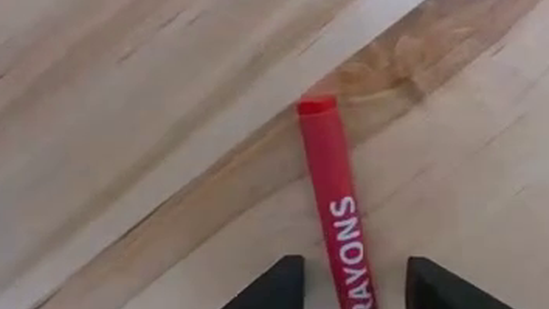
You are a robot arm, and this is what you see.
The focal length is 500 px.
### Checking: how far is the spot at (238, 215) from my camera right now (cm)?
Close to 10.5 cm.

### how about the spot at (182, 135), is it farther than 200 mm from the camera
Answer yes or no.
no

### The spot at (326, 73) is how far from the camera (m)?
I'd say 0.098 m.

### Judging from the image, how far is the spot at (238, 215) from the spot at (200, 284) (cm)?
About 1.8 cm.

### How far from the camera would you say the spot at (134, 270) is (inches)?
Its depth is about 4.3 in.

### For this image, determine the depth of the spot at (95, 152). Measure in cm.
About 10.3 cm.

